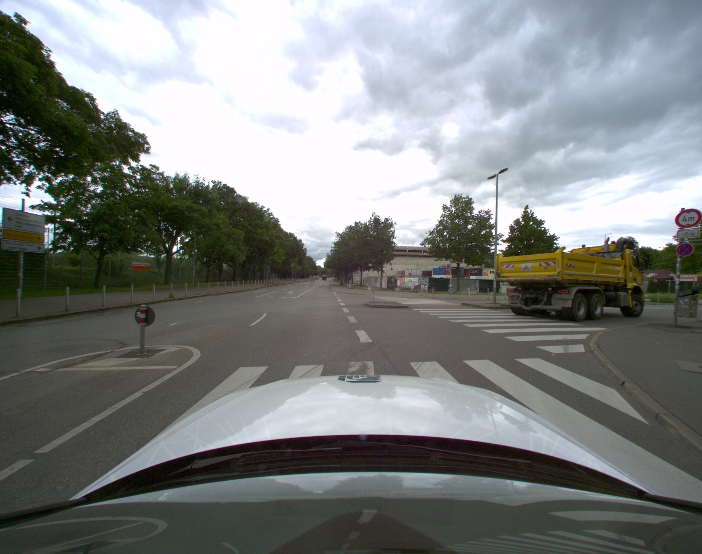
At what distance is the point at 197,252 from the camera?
3510 centimetres

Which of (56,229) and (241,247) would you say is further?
(241,247)

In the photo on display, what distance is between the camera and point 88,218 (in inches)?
727

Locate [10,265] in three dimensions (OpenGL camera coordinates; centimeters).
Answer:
(-2072, 57, -1576)

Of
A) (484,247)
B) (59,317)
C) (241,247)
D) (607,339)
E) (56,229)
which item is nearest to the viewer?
(607,339)

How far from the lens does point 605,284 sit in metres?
11.2

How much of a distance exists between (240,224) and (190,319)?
3574cm

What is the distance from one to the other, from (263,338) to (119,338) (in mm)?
3545

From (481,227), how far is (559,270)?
21529 millimetres

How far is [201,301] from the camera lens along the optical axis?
15910 mm

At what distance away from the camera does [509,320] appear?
9.68 meters

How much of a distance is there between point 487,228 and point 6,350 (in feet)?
114

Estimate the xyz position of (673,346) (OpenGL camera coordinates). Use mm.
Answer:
(6721, -1483, -5556)

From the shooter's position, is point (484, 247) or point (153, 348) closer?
point (153, 348)

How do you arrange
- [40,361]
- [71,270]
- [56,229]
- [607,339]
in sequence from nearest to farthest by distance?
[40,361]
[607,339]
[56,229]
[71,270]

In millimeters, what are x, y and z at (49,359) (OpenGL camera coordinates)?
(-5688, -1535, -4884)

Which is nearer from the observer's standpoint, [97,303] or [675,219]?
[675,219]

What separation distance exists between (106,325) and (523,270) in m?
14.7

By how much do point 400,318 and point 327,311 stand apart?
3942 millimetres

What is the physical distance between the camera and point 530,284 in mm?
10707

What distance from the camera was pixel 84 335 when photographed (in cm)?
681

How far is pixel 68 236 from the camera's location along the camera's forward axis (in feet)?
60.1

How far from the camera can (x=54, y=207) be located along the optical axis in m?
18.2
